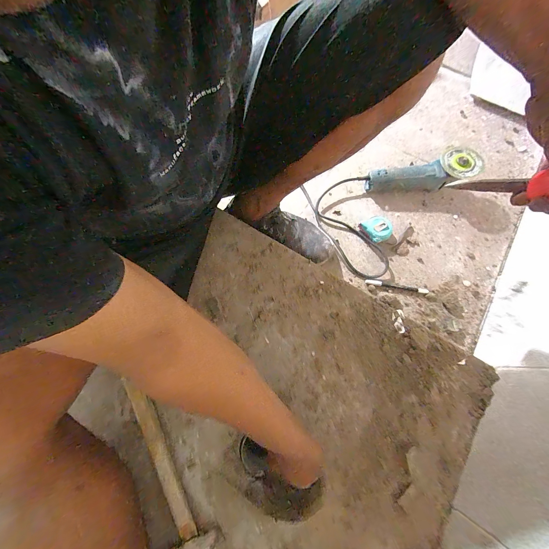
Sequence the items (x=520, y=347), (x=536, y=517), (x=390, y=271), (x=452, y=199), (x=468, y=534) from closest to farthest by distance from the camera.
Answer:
(x=536, y=517)
(x=468, y=534)
(x=520, y=347)
(x=390, y=271)
(x=452, y=199)

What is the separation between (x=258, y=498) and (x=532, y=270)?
781mm

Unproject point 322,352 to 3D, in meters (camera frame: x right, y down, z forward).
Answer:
(0.091, 0.149, 0.485)

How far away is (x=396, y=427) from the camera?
0.445 metres

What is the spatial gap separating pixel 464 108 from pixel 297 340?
0.916m

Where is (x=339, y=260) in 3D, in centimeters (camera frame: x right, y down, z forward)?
(16.4, -3.6, 63.7)

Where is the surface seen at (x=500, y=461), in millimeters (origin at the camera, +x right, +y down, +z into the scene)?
(349, 289, 392)

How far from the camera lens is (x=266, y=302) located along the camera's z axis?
0.514 m

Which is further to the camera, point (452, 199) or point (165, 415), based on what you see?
point (452, 199)

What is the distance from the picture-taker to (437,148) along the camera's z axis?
2.502ft

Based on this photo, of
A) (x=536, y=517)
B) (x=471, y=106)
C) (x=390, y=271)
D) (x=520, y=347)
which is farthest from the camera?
(x=471, y=106)

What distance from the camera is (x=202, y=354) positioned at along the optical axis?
0.299 metres

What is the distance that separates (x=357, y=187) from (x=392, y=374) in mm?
493

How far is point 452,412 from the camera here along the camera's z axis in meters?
0.456

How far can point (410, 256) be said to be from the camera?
2.112ft

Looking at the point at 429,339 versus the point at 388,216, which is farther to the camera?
the point at 388,216

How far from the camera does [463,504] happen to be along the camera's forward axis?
39.6 centimetres

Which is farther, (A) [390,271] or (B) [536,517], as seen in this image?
(A) [390,271]

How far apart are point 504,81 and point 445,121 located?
14.9 cm

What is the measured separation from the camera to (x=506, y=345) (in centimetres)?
48.6

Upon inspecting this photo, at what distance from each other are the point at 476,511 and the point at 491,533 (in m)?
0.034

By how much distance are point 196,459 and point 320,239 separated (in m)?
0.504

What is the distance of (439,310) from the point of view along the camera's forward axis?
23.25 inches
